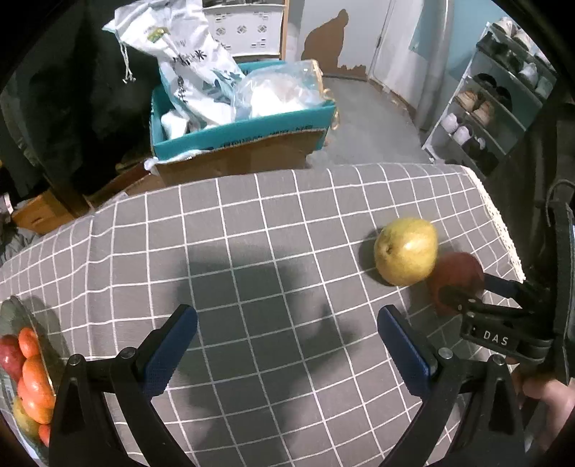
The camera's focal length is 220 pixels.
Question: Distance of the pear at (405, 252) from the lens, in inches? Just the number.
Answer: 6.5

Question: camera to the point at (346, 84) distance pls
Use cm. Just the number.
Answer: 123.0

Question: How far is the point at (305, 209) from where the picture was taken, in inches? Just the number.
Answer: 8.9

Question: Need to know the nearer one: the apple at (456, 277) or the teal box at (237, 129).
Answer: apple

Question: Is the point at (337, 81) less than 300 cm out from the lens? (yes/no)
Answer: Yes.

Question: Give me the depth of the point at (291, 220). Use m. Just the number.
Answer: 0.223

